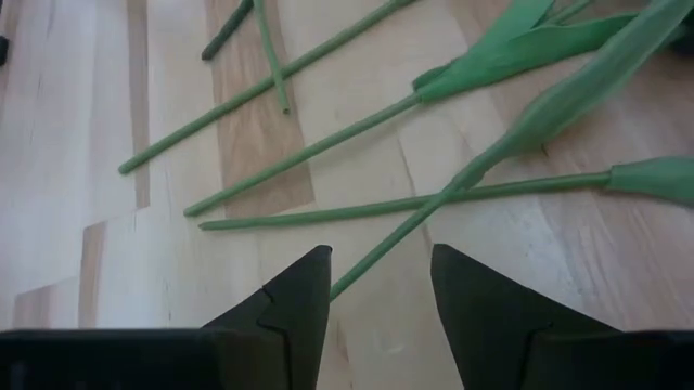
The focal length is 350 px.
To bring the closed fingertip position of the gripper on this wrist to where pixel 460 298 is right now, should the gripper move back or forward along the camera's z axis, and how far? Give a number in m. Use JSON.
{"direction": "back", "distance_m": 0.025}

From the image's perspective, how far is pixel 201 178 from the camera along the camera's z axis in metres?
0.181

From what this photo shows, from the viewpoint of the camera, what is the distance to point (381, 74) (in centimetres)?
17.2

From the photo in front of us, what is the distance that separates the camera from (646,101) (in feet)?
0.447

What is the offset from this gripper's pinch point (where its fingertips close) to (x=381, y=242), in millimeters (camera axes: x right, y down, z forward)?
(3, 0, 33)

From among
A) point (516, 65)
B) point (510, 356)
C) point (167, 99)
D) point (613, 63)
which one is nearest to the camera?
point (510, 356)

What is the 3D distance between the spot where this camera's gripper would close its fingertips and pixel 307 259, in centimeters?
2.7

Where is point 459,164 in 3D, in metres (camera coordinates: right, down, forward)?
(0.047, -0.014, 0.148)

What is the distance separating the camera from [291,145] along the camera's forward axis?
0.567ft

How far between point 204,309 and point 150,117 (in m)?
0.119

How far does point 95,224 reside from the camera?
19.0cm

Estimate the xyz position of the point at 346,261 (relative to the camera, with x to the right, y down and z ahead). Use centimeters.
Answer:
(-0.1, 2.7, 14.8)

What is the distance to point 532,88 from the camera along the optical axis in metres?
0.150

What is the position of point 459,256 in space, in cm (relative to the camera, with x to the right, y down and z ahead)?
(3.0, 1.6, 9.5)

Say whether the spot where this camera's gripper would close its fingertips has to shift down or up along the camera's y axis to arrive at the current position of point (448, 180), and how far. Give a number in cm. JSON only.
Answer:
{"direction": "up", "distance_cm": 2.5}

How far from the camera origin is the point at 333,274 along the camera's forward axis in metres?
0.148

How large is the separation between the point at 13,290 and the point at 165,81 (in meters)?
0.142

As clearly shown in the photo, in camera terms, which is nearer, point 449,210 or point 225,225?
point 449,210

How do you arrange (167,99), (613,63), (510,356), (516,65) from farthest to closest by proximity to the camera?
(167,99) → (516,65) → (613,63) → (510,356)

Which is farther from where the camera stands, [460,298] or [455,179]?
[455,179]

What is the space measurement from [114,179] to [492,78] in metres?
0.204

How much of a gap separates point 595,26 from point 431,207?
0.332 feet

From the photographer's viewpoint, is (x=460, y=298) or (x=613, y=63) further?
(x=613, y=63)

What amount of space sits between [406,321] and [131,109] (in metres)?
0.198

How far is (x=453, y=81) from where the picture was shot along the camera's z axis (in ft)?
0.505

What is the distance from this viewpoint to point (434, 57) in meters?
0.167

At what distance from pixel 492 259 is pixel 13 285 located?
247 mm
